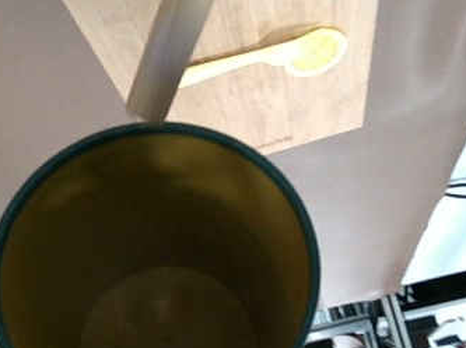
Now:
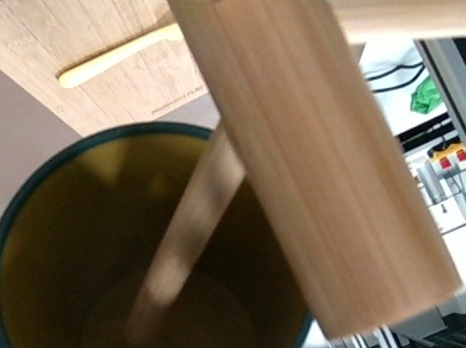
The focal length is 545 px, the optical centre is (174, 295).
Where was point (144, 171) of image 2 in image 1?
moved
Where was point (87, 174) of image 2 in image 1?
moved
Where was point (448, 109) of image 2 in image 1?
out of view
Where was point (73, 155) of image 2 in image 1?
moved
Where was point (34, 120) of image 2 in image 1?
hidden
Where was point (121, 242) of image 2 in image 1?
moved
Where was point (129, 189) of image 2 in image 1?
moved
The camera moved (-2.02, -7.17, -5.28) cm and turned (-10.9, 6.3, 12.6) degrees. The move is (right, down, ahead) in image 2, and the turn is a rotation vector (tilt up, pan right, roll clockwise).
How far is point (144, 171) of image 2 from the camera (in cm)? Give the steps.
In image 1: it moved, so can't triangulate
Estimated depth ≈ 15.3 cm
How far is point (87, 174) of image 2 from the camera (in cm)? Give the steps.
In image 1: it moved, so can't triangulate
Estimated depth ≈ 14.6 cm
